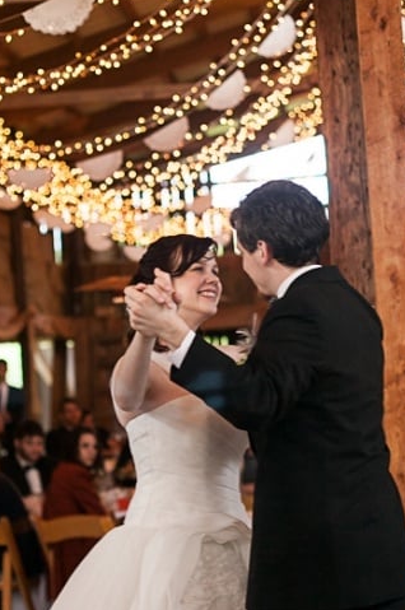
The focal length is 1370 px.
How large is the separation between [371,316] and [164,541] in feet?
2.57

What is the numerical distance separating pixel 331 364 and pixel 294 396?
11 centimetres

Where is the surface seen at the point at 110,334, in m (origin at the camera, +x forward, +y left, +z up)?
(18.07, 1.22, -0.39)

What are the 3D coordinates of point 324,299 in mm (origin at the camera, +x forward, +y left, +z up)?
(2642, -235, 10)

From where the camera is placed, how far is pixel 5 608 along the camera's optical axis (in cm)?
666

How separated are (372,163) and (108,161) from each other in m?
5.24

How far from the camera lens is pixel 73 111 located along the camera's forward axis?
1486cm

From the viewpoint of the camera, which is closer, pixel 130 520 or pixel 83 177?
pixel 130 520

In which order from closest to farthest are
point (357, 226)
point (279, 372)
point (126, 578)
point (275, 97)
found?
point (279, 372), point (126, 578), point (357, 226), point (275, 97)

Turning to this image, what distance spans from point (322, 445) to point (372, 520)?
0.18 m

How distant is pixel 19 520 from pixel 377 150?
10.5 feet

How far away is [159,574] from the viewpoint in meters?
3.10

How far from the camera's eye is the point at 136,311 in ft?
8.74

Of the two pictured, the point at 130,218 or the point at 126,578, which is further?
the point at 130,218

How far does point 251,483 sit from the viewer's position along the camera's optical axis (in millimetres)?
8295

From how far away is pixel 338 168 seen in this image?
4598mm

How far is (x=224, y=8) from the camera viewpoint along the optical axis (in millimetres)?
12335

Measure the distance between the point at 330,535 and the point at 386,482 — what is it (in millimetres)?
182

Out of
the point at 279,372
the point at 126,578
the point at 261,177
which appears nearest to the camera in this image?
the point at 279,372

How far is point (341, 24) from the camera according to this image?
15.2 ft

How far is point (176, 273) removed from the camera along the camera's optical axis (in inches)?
129

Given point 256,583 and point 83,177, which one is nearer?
point 256,583

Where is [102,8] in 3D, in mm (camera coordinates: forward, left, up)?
(11608, 851, 2525)
